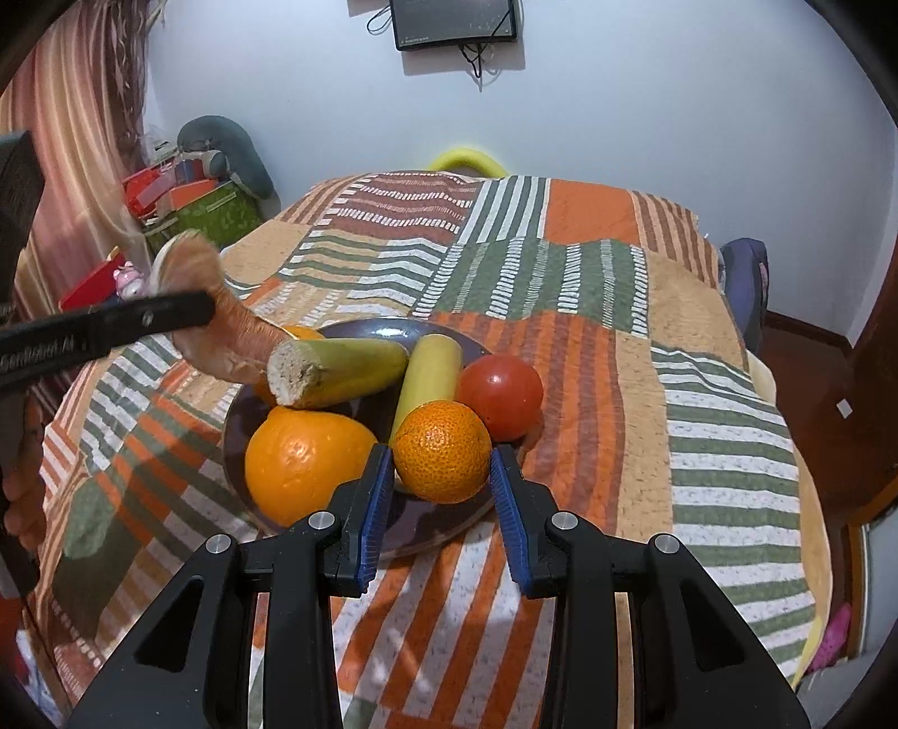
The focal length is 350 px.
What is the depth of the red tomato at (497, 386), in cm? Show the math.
Real size ≈ 5.0 cm
Edges: (474, 361), (535, 429)
Size in the image = sqrt((535 - 474)^2 + (429 - 361)^2) = 91 px
Depth = focal length * real size / size in the image = 350 * 5.0 / 91 = 19.2 cm
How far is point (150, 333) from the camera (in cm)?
10.7
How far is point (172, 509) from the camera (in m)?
0.173
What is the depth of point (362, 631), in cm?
12.8
